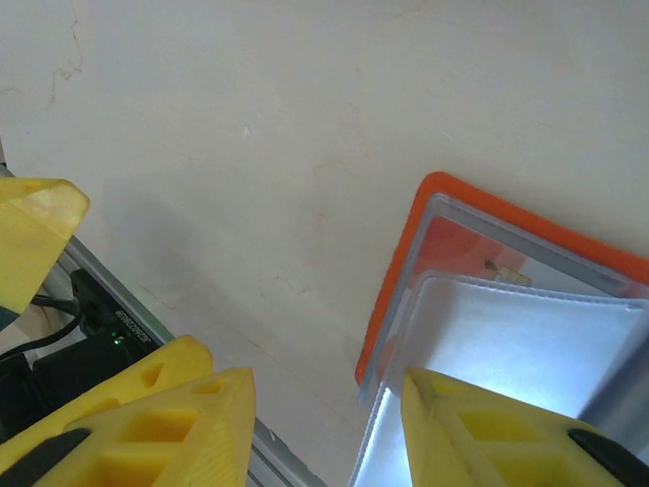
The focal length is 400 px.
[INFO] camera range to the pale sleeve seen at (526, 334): 4.5 in
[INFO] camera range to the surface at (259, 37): 6.0 in
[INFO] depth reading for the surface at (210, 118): 7.3 in
